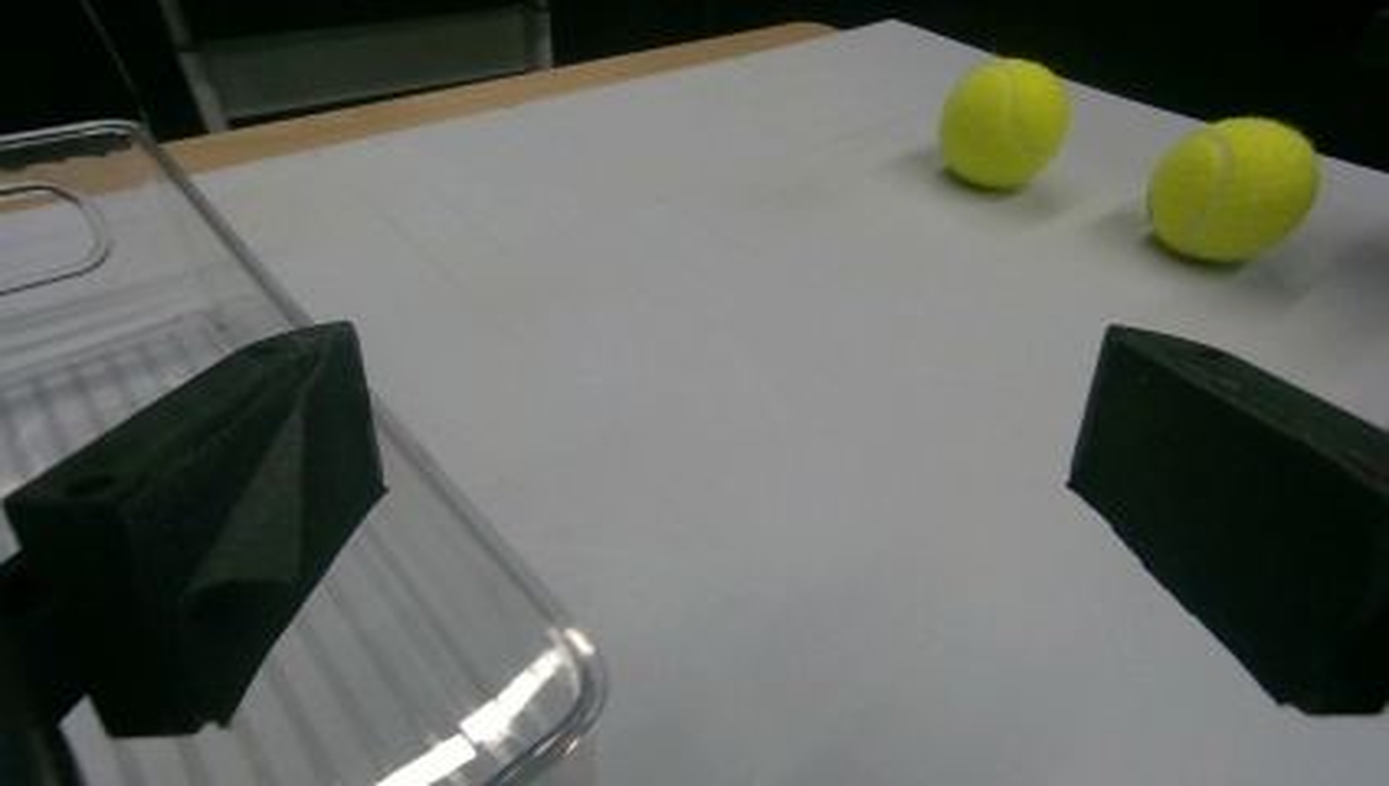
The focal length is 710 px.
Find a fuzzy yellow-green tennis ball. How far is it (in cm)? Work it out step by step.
Position in the image: (1233, 188)
Endpoints: (1203, 128), (1263, 248)
Span in the image = √((1263 - 1203)² + (248 - 128)²) = 134 px
True span ≈ 6.3 cm
Distance = focal length × true span / span in the image = 710 × 6.3 / 134 = 33.4 cm
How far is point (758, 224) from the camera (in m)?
0.358
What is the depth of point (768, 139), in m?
0.442
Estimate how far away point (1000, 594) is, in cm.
20.4
